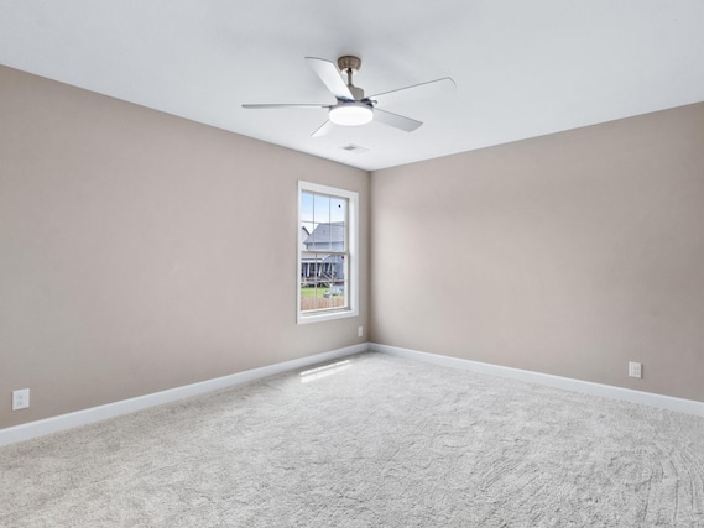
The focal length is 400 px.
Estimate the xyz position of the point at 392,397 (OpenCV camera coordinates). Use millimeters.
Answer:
(381, 1247, 3728)

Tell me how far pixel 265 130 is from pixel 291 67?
1407mm

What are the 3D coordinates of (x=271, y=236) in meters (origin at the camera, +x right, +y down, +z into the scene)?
(-0.90, -0.30, 4.48)

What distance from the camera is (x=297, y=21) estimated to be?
221cm

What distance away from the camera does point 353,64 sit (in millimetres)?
2600

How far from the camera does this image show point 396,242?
5423 millimetres

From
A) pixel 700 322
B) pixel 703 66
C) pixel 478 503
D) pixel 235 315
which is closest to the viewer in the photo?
pixel 478 503

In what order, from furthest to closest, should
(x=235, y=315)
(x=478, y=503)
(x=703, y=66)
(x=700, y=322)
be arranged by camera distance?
(x=235, y=315)
(x=700, y=322)
(x=703, y=66)
(x=478, y=503)

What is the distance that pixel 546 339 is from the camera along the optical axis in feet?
13.4

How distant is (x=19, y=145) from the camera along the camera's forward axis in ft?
9.23

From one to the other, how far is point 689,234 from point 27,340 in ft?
17.0

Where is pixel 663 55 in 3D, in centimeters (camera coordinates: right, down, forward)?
(198, -133, 252)

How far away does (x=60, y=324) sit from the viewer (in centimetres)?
299

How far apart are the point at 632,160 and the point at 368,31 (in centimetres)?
278

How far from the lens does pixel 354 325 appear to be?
5.52 meters

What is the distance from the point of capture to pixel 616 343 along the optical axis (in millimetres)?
3655

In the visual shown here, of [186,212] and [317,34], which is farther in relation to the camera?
[186,212]

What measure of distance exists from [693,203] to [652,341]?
3.98 feet

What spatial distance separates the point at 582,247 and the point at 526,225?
23.4 inches

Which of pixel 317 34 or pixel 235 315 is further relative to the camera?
pixel 235 315

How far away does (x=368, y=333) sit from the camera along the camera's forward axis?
18.8 feet

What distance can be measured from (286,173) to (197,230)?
129 cm

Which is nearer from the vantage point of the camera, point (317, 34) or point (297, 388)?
point (317, 34)
